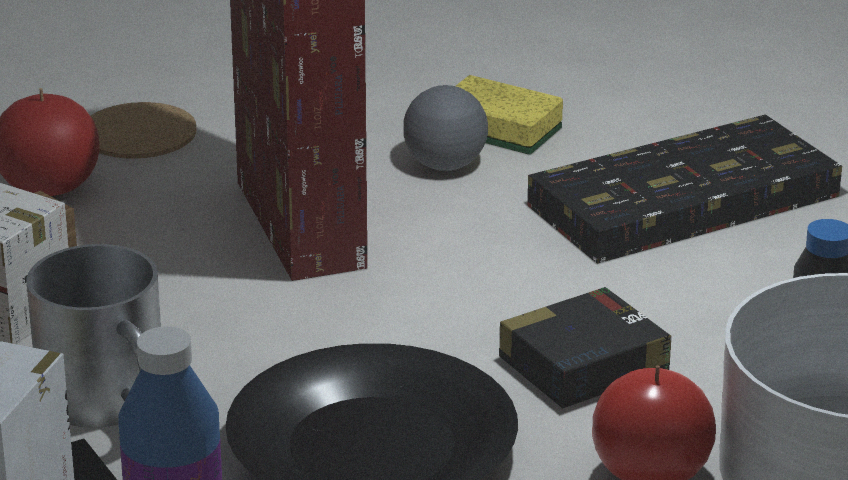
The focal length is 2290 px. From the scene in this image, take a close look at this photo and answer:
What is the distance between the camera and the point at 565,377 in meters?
1.500

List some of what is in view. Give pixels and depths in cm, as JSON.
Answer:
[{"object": "sponge", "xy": [516, 113], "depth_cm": 183.0}, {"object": "bottle", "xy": [168, 414], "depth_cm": 127.5}]

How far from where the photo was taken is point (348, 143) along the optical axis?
63.57 inches

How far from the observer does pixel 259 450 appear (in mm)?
1446

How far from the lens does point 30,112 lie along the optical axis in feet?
5.666

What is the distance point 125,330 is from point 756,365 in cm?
40.6

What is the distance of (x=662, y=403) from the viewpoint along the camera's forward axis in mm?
1397

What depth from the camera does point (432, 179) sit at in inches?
70.52

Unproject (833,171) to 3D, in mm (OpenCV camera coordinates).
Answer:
(313, -52, 1753)

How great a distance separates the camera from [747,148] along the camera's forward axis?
1778mm

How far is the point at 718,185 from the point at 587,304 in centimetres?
20.7

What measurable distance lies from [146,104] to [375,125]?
192 millimetres

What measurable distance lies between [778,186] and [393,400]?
390mm

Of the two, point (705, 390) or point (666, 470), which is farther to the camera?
point (705, 390)

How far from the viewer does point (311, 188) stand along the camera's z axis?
63.88 inches

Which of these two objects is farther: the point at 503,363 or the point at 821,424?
the point at 503,363

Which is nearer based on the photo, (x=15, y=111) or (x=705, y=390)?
(x=705, y=390)

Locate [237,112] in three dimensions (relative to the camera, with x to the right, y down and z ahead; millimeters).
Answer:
(-142, -97, 1743)
